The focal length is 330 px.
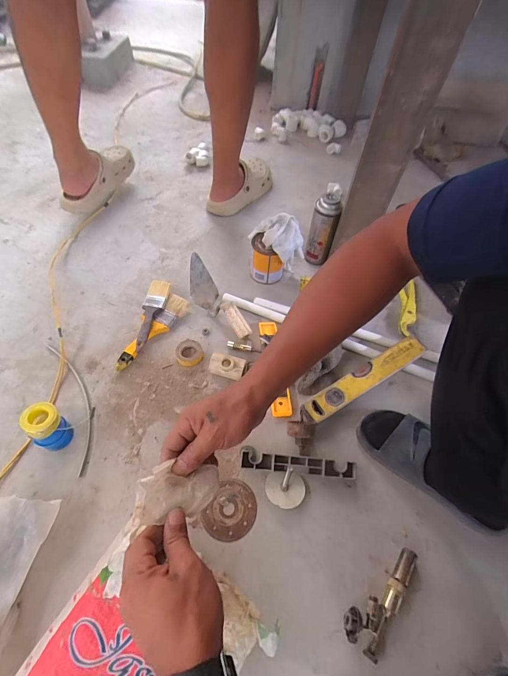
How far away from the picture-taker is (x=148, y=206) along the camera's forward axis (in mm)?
1048

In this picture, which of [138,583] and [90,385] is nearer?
[138,583]

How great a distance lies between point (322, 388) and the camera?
667 millimetres

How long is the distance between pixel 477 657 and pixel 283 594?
0.936 ft

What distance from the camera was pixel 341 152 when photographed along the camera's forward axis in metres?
1.251

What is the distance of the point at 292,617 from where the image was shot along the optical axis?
0.473 m

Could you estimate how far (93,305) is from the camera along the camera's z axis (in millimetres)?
787

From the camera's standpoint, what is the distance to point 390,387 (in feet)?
2.258

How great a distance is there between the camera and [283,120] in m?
1.410

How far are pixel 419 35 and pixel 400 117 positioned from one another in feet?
0.369

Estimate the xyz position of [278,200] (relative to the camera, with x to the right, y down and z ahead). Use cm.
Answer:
(7.8, -44.1, 104.8)

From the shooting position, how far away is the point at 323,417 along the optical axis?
616 mm

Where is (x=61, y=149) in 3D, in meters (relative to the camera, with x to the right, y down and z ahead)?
(-0.487, -0.476, 0.827)

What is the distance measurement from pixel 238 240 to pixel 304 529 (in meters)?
0.741

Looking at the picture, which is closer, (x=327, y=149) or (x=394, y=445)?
(x=394, y=445)

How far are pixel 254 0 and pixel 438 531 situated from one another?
1.211m

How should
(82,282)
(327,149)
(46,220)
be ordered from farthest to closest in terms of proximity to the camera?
(327,149) → (46,220) → (82,282)

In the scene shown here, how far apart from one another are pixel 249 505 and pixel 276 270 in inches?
20.39

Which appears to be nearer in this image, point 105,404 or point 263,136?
point 105,404

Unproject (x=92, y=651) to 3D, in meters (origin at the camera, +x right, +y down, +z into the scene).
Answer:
(-0.176, 0.342, 0.358)

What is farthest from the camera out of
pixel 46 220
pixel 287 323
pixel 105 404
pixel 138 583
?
pixel 46 220

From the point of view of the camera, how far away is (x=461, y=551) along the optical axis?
1.738 ft

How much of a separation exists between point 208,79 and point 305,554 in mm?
1056
